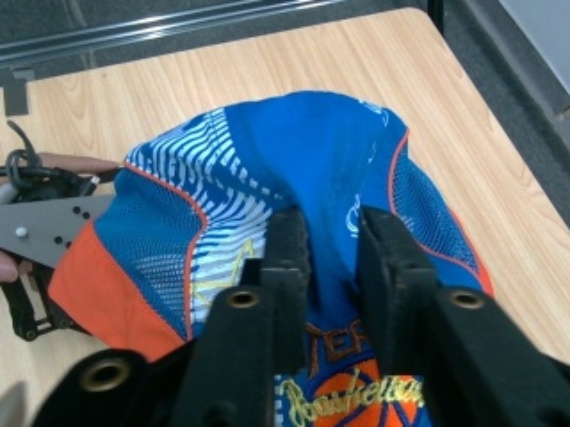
<question>I need to know if the spot at pixel x=166, y=191 is closer than 30 centimetres to the camera. (Y/N)</question>
<answer>Y</answer>
<question>For my depth test, please say which of the spot at pixel x=89, y=41 and the spot at pixel x=471, y=73 is the farther object.</question>
<answer>I'd go with the spot at pixel x=471, y=73.</answer>
<question>Would the spot at pixel x=307, y=201 be more than 20 centimetres from the camera in this shot? (Y/N)</question>
<answer>N</answer>
<question>How distant is the spot at pixel x=166, y=191 from the spot at pixel x=545, y=79 (cm)?</question>
<answer>That's roughly 160.2 centimetres.</answer>
<question>depth of the spot at pixel x=16, y=29
Use cm.</question>
<answer>115.7 centimetres from the camera.</answer>
<question>What's the depth to the spot at pixel x=198, y=161 (cm)?</question>
<answer>13.5 centimetres, roughly.</answer>
<question>Depth estimate for the spot at pixel x=545, y=79, please. Use cm.</question>
<answer>Looks like 133.6 centimetres.</answer>
<question>What's the length of the vector from the spot at pixel x=307, y=201 to the spot at pixel x=471, y=73 (cm)?</question>
<answer>About 154.1 centimetres apart.</answer>
